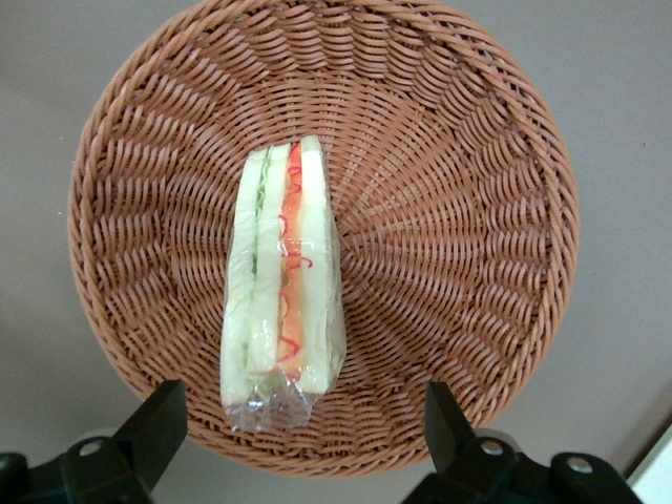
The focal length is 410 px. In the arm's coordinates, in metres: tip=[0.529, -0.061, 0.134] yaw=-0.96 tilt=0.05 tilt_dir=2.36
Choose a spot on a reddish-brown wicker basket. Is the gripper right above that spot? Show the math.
Reddish-brown wicker basket: at (461, 210)
Going straight down, the gripper lands at: (311, 377)
Offset right in the image: about 0.088 m
Offset up in the image: about 0.063 m
Image right, in the arm's axes = (cos(yaw), sin(yaw)) = (cos(-0.96), sin(-0.96)) = (0.574, -0.819)
Image up, in the arm's axes = (-sin(yaw), cos(yaw)) = (0.819, 0.574)
Move = offset right * image right + offset up * image up = 0.088 * (0.574, -0.819) + 0.063 * (0.819, 0.574) = (0.102, -0.036) m
Target = tip + move = (0.529, -0.061) + (0.102, -0.036) = (0.631, -0.097) m
Distance to move = sqrt(0.102^2 + (-0.036)^2) = 0.108 m
Lined up (within 0.02 m)? 0.108 >= 0.02, so no
